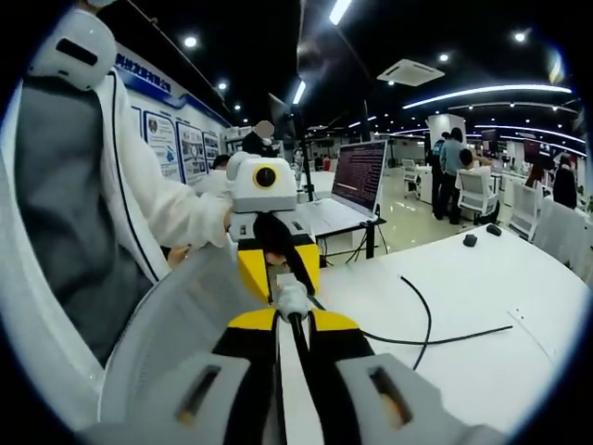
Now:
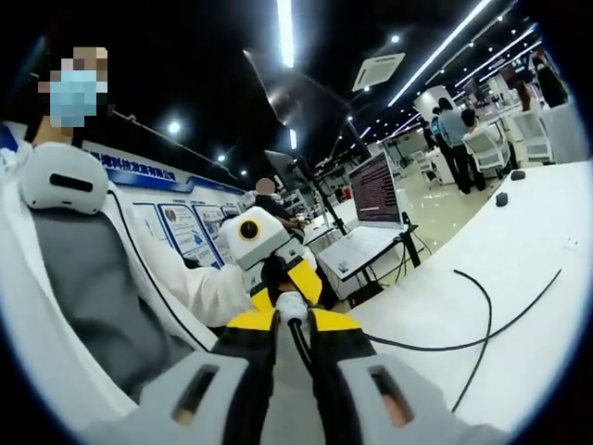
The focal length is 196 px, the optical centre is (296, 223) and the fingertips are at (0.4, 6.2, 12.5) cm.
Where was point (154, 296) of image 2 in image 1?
[117, 199]
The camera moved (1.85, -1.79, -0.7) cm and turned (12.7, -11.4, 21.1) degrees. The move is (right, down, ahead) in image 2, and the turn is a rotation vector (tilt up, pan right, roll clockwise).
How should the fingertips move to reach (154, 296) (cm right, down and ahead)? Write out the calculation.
In image 1: (117, 199)
Lens distortion: too large to triangulate
Depth ~ 22.0 cm
Right of the camera ~ -21.2 cm
Down from the camera ~ 10.8 cm
Offset = (right, down, depth) - fingertips = (-21.2, 10.8, 22.0) - (0.4, 6.2, 12.5) = (-21.6, 4.6, 9.5) cm
Between the fingers? no
